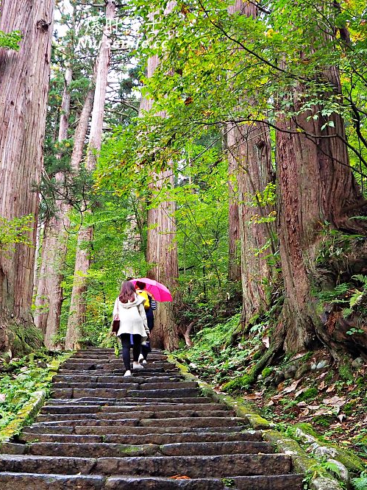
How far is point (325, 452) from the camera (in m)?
4.027
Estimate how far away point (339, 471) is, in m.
3.633
